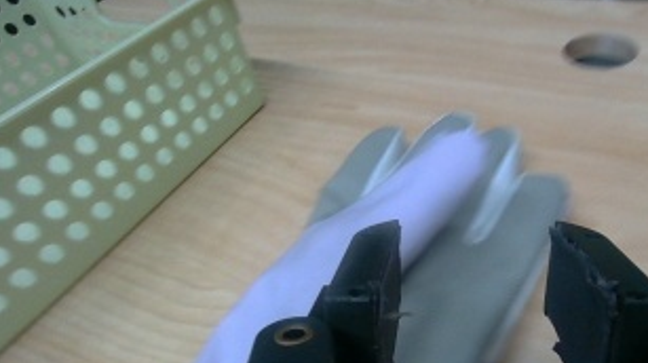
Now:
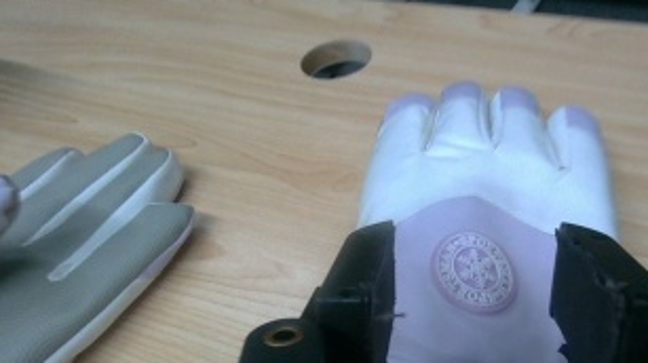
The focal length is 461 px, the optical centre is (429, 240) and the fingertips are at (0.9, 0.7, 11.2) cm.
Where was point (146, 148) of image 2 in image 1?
[478, 128]
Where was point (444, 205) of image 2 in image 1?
out of view
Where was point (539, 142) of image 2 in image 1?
out of view
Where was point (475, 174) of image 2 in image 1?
out of view
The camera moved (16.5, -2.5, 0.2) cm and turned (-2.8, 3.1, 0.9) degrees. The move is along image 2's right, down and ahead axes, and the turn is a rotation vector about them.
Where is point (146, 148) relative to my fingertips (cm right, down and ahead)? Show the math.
Match in image 1: (478, 128)
Lens distortion: small
With the camera's turn undone = (478, 128) rotated by (2.8, -3.1, -0.9) degrees = (451, 104)
Disparity in x = 451 − 146 = 305 px
Pixels from centre = 451 − 429 = 22 px
Depth = (focal length × move right − pixels from centre × move ahead) ÷ disparity = (461 × 16.5 − 22 × 0.2) ÷ 305 = (7606.5 − 4.4) ÷ 305 = 7602.1 ÷ 305 = 24.9 cm
Right of the camera ≈ -15.4 cm
Down from the camera ≈ -5.0 cm
From the fingertips = (right, down, depth) − fingertips = (-15.4, -5.0, 24.9) − (0.9, 0.7, 11.2) = (-16.3, -5.7, 13.7) cm
Between the fingers? no
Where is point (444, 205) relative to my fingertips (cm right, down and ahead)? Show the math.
Match in image 1: out of view, so can't triangulate
Estimated depth ≈ 17.0 cm
Right of the camera = (x − centre x) × depth ÷ focal length = (444 − 429) × 17.0 ÷ 461 = 0.6 cm
Down from the camera = (y − centre y) × depth ÷ focal length = (205 − 240) × 17.0 ÷ 461 = -1.3 cm
From the fingertips = (right, down, depth) − fingertips = (0.6, -1.3, 17.0) − (0.9, 0.7, 11.2) = (-0.3, -2.0, 5.8) cm
Between the fingers? no
